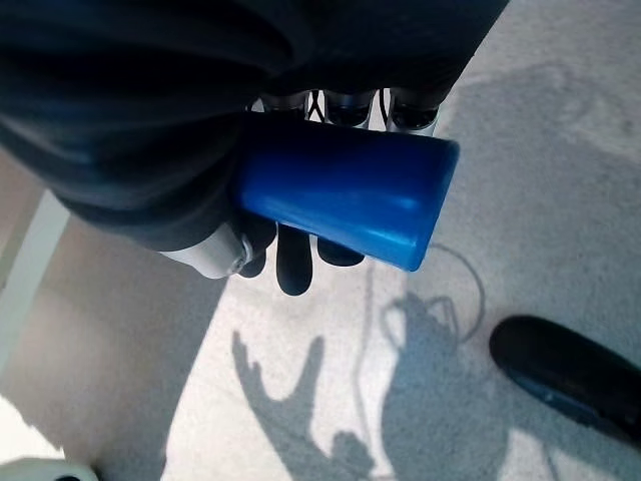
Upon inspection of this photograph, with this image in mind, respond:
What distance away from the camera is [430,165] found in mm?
79

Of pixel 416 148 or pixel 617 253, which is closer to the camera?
pixel 416 148

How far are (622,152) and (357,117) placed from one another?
1.259ft

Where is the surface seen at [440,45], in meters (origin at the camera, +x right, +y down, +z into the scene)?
(0.031, -0.049, 0.073)

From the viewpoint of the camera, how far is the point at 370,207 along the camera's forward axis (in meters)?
0.08

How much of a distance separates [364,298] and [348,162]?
1.058 ft

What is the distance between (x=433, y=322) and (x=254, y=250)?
0.32 meters

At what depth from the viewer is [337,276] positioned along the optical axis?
0.40 meters

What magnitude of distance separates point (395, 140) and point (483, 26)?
29 millimetres

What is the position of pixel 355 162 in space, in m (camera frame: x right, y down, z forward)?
(0.013, -0.024, 0.080)

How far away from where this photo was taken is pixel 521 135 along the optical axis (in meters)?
0.36

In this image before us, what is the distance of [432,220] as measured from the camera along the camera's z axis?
7.8 cm

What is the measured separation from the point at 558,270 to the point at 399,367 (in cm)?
20.2

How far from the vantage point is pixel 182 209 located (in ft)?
0.23

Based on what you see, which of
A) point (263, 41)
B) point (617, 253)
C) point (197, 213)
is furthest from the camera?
point (617, 253)

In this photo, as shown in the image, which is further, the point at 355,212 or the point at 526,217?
the point at 526,217

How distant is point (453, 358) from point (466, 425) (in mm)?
72

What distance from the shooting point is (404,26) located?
0.07 m

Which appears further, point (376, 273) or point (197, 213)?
point (376, 273)

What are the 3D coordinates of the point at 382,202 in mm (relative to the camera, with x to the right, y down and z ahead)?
(19, -13, 77)

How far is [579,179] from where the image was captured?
1.122 ft

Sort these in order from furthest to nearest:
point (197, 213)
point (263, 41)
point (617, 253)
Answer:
point (617, 253) → point (197, 213) → point (263, 41)

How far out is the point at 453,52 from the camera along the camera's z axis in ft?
0.25
